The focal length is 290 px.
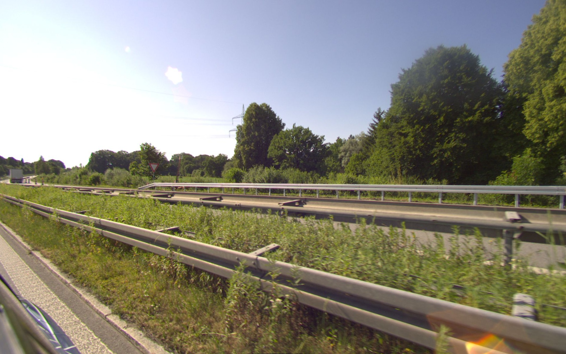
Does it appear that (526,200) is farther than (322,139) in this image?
No

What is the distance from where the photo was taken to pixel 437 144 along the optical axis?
3619 cm

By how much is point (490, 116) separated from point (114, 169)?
6442 centimetres

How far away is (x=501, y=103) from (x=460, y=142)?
18.9 feet

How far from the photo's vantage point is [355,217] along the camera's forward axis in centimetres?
355

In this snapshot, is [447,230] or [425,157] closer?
[447,230]

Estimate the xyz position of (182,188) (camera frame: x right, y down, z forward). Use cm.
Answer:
(-957, 123, 2932)

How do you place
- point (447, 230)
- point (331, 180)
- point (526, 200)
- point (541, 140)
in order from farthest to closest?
point (541, 140)
point (331, 180)
point (526, 200)
point (447, 230)

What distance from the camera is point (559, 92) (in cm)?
2827

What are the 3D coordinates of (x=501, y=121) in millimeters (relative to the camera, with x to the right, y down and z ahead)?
(24798, -5870, 32723)

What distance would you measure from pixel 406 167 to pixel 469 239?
1547 inches

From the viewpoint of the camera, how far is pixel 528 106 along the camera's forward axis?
95.9 feet

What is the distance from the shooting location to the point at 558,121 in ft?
88.4

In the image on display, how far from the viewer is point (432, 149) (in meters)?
37.0

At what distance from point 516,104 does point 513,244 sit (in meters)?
39.4

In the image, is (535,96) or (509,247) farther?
(535,96)

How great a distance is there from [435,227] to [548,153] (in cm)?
3689

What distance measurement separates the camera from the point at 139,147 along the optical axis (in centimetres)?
4255

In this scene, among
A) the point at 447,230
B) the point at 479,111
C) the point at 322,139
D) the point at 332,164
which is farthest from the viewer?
the point at 322,139

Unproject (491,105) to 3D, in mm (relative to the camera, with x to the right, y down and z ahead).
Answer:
(25312, -8093, 34927)

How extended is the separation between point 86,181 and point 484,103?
68716 millimetres

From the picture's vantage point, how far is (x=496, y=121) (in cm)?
3422

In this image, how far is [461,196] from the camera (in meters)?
15.4
